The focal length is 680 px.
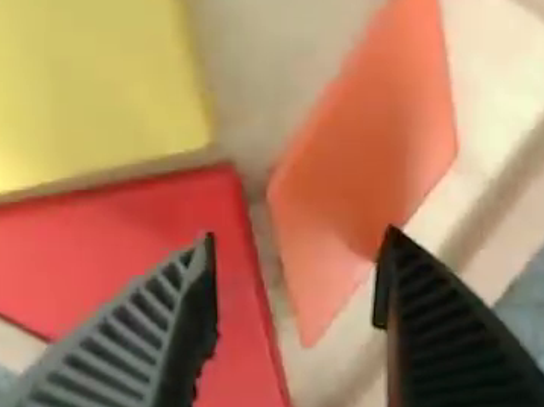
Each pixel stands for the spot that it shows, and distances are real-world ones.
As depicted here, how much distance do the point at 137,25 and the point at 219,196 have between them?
3.6 cm

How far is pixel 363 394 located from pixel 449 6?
0.278 ft

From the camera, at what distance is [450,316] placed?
0.10 m

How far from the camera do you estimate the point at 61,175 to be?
137 millimetres

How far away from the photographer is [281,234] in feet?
0.47

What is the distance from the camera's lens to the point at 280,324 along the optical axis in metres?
0.15

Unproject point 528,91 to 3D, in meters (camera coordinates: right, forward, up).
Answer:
(0.049, 0.129, 0.021)

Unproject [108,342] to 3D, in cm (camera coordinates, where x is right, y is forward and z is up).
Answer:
(-2.3, 9.9, -2.0)

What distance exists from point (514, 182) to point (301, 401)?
68mm

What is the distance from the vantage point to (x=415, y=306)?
4.23 inches

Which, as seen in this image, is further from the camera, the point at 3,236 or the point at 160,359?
the point at 3,236

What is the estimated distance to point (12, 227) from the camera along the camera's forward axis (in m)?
0.14

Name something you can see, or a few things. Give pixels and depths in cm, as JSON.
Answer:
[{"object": "red triangle", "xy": [110, 254], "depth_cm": 14.2}, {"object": "yellow triangle", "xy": [64, 26], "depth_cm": 12.5}]

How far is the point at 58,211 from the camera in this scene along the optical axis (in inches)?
5.47

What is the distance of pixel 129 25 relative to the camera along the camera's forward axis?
0.408ft

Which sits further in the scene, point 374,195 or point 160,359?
point 374,195

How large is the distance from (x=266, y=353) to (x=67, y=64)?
7.2 cm

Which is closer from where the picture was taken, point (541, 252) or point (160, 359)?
point (160, 359)
